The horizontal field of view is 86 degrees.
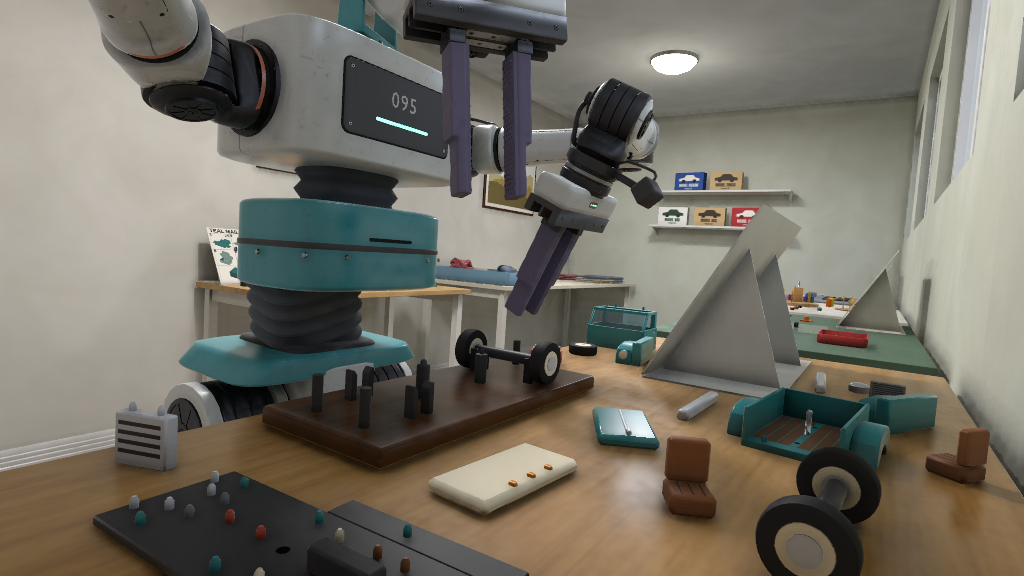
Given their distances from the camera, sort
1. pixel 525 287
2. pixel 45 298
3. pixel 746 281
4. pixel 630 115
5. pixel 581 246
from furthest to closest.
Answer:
pixel 581 246 → pixel 45 298 → pixel 746 281 → pixel 525 287 → pixel 630 115

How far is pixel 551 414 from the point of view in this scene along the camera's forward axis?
24.08 inches

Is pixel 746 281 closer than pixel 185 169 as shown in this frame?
Yes

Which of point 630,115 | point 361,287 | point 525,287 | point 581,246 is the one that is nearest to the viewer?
point 630,115

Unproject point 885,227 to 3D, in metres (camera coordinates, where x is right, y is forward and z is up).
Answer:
(2.977, 4.383, 0.482)

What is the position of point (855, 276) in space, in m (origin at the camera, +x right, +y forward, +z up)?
(2.811, 4.501, 0.094)

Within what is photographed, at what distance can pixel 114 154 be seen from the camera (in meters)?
2.381

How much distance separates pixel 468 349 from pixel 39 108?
2.438m

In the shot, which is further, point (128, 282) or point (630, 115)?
point (128, 282)

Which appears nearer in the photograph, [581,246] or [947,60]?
[947,60]

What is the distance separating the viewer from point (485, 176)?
4558 millimetres

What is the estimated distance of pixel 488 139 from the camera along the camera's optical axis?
0.956 m

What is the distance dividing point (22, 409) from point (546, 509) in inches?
106.57

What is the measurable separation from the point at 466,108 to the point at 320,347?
51.0 centimetres

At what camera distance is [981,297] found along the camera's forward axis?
34.43 inches

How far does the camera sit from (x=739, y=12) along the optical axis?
10.080ft

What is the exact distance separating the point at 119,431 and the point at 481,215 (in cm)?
424.3

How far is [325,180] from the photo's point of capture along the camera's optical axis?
0.764m

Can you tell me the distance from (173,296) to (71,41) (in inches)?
44.35

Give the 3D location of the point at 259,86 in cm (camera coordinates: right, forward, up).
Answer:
(-30.1, 65.5, 24.0)

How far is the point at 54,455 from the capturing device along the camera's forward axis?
228.8 centimetres

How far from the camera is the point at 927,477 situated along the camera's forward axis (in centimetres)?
49.3

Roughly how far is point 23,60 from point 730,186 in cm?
472.6
